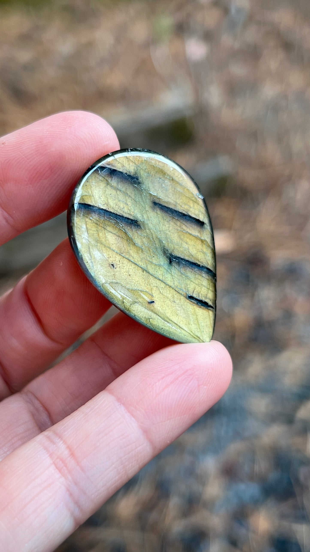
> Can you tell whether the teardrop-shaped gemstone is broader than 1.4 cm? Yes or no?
yes
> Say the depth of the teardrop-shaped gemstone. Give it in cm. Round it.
13 cm
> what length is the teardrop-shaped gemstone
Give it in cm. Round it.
4 cm
